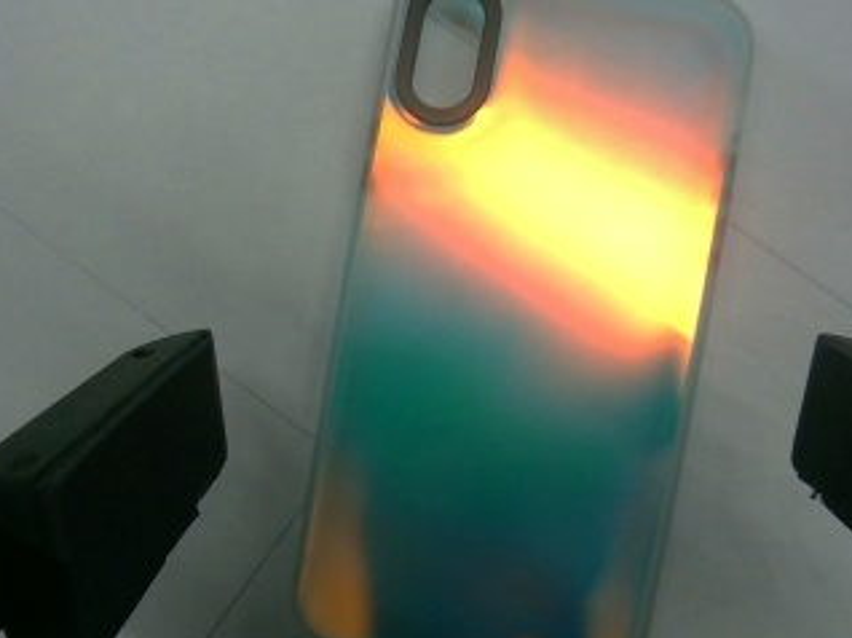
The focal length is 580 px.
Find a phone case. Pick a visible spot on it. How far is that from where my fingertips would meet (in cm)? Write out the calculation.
Where the fingertips would meet: at (497, 355), depth ≈ 11.2 cm
Phone case: at (529, 349), depth ≈ 12.9 cm
Ahead = object depth - fingertip depth = 12.9 - 11.2 = 1.7 cm
Right of the fingertips ≈ 0.8 cm
Down from the fingertips ≈ 0.0 cm
Distance = √(ahead² + right² + down²) = √(1.7² + 0.8² + 0.0²) = 1.9 cm
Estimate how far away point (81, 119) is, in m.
0.13
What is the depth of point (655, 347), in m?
0.13
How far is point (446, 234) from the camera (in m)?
0.13
